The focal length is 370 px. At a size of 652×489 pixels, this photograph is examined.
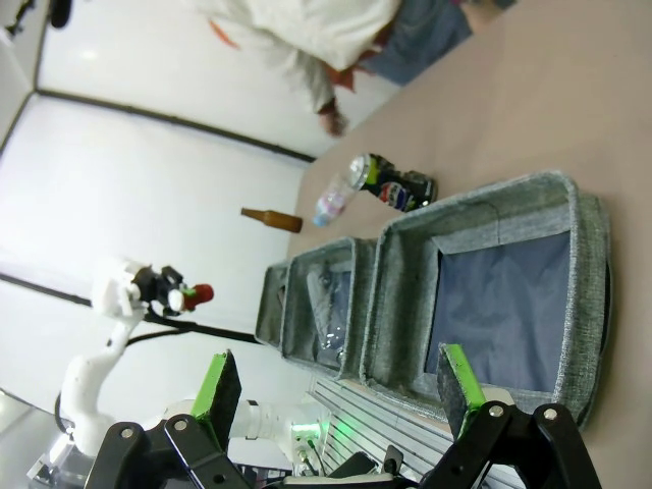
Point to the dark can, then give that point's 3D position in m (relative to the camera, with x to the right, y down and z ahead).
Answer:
(392, 184), at (0.090, -0.098, 0.527)

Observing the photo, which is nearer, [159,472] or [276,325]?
[159,472]

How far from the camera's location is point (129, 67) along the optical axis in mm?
1341

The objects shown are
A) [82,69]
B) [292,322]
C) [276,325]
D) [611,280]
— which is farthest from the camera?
[82,69]

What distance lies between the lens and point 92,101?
4.900ft

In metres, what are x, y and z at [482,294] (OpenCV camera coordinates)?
(0.174, 0.049, 0.399)

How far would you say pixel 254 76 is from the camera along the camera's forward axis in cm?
149.4

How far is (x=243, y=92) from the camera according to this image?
1590 millimetres

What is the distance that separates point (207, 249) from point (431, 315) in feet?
4.295

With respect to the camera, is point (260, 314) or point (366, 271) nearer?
point (366, 271)

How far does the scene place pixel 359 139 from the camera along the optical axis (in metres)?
0.887

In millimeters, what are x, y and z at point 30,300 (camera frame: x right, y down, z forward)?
(-1299, 207, 1214)

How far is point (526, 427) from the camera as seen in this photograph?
0.090 m

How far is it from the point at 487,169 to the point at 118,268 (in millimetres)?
910

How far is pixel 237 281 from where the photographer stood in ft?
5.227

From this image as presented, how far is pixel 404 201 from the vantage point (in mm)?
540

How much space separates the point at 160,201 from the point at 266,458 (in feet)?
4.088

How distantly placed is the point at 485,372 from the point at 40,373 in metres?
1.828
